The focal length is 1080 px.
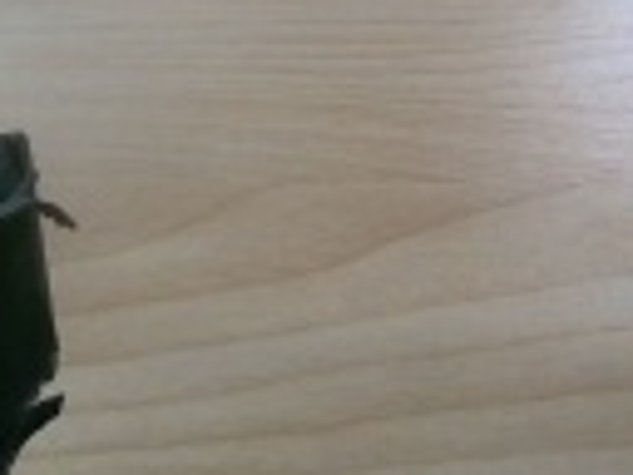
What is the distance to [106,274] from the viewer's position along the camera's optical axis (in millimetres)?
190

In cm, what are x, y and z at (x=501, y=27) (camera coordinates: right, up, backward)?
(4.0, 4.5, -22.6)

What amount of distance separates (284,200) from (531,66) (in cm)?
5.9

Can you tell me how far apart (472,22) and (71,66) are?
0.086m

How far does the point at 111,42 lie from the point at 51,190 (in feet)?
0.159

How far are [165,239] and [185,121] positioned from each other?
0.033 meters

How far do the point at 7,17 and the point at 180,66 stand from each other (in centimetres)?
5.1

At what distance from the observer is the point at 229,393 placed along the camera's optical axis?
0.552ft

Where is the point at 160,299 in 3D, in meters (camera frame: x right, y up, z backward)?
(-0.025, -0.010, -0.184)

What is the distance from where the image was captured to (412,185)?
0.194 meters

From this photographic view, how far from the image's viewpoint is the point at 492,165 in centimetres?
19.5

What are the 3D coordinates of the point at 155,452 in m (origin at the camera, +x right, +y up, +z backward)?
(-0.022, -0.030, -0.163)

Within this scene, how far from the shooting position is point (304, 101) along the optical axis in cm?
21.7

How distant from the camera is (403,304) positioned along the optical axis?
175 mm

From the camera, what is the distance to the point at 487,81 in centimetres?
21.2

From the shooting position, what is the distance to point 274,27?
23.8cm

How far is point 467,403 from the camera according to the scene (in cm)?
15.9
